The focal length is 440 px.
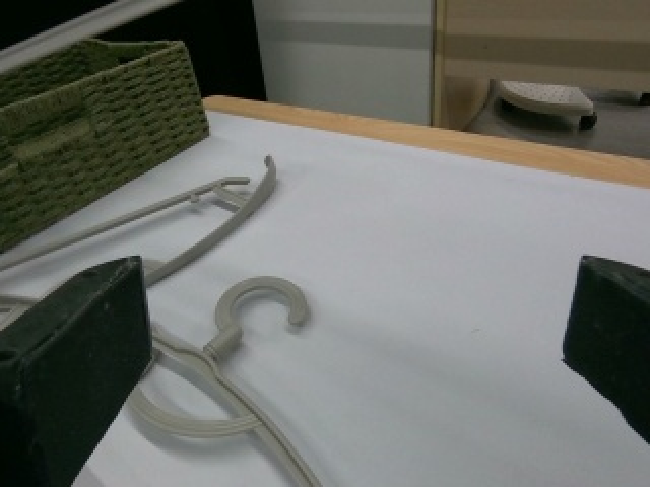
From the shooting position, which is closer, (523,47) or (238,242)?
(238,242)

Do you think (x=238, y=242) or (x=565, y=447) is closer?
(x=565, y=447)

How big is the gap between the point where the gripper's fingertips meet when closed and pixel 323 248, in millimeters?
258

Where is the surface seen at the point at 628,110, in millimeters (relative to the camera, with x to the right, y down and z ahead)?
(1196, -525, 1752)

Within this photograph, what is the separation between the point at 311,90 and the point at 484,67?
678mm

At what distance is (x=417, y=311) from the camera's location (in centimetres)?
30.5

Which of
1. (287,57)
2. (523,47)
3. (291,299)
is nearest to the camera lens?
(291,299)

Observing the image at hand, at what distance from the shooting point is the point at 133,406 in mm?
266

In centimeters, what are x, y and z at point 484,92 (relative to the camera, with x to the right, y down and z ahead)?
(69.5, -66.1, 193.5)

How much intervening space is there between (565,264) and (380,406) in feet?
0.58

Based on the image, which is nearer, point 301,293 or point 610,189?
point 301,293

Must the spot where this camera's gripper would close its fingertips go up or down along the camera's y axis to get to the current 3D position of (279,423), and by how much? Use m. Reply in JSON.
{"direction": "down", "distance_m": 0.096}

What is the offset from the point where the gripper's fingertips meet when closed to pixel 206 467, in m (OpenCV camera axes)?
(-0.070, 0.114, 0.122)

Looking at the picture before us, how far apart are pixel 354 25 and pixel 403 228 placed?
1376 mm

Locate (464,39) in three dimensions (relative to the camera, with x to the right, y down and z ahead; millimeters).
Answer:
(431, -635, 1374)

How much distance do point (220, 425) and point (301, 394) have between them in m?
0.05

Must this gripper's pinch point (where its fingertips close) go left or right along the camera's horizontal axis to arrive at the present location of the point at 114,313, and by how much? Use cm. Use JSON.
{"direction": "left", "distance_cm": 4.3}

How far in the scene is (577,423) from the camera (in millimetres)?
232

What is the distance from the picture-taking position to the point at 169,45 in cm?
52.2

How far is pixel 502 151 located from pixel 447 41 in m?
1.09

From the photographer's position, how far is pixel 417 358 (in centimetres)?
27.5

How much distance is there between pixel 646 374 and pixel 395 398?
0.635 ft

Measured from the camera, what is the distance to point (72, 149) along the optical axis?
449 mm

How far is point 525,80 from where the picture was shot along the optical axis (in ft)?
4.41

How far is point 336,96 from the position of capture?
1730 mm

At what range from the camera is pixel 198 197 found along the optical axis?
1.469 ft

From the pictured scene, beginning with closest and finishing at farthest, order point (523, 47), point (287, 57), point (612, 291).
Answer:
point (612, 291)
point (523, 47)
point (287, 57)
